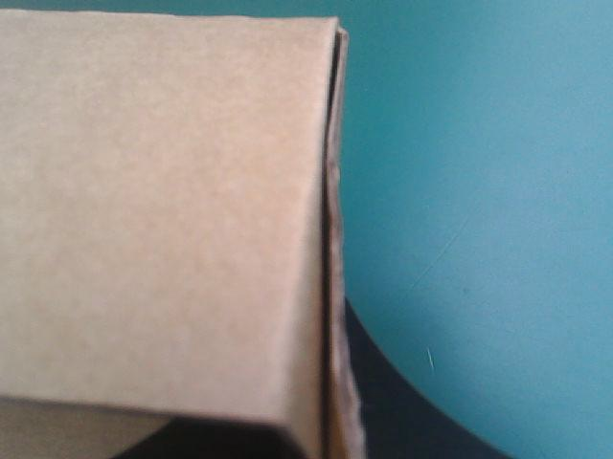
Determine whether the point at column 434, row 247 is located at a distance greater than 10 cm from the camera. yes
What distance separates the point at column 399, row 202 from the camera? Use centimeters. I'd estimate 25 cm.
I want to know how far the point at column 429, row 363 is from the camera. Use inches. Maybe 9 in.
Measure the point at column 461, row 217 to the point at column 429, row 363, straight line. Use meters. approx 0.07 m
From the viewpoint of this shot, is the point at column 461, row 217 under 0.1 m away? no
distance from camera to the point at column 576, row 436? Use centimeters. Its depth is about 19 cm.
